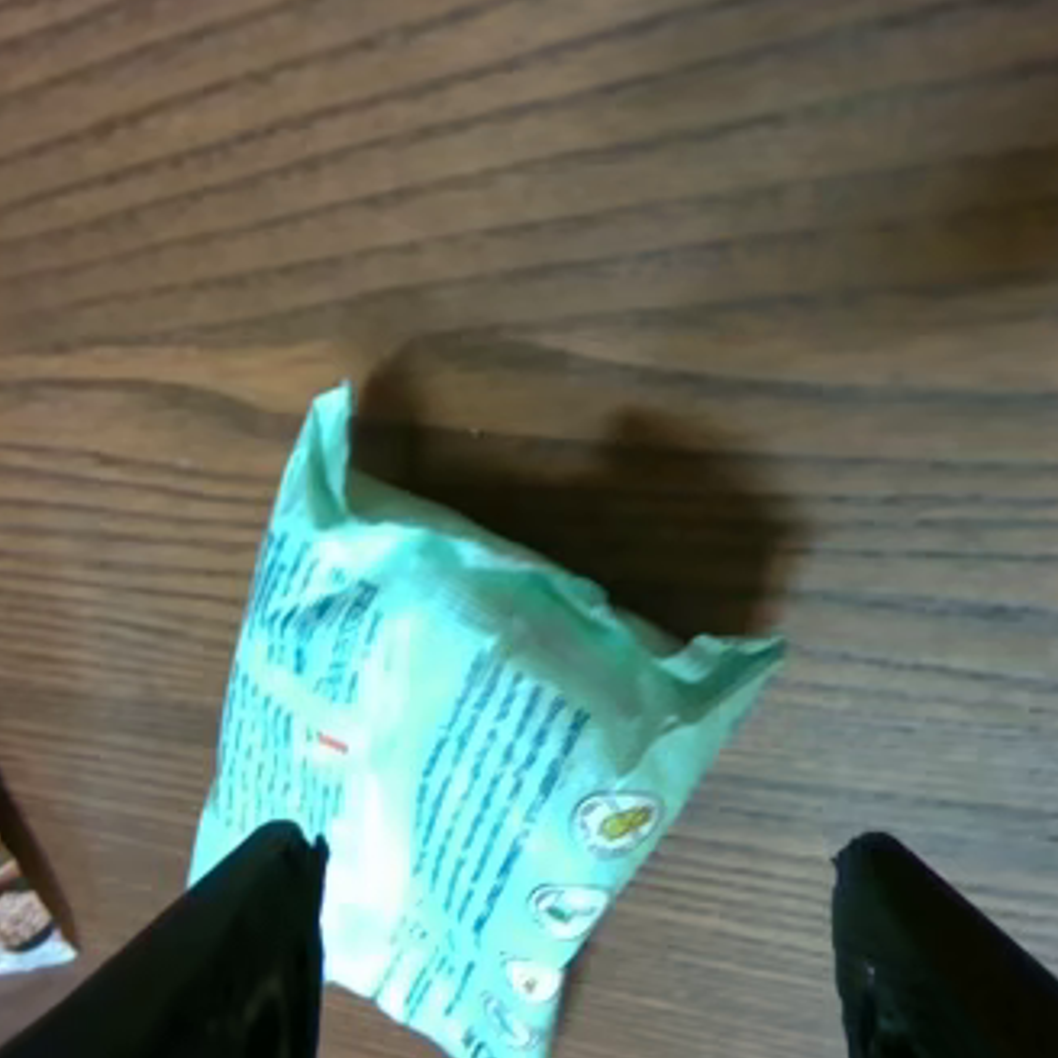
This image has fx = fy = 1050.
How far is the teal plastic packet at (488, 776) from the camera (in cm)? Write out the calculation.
True size ≈ 6.6 cm
Opposite edges: (244, 635), (637, 863)
Apparent size = √((637 - 244)² + (863 - 635)²) = 454 px
Distance = focal length · true size / apparent size = 1050 · 6.6 / 454 = 15.3 cm
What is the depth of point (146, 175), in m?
0.161
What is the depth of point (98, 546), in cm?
19.7
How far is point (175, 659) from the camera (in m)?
0.203
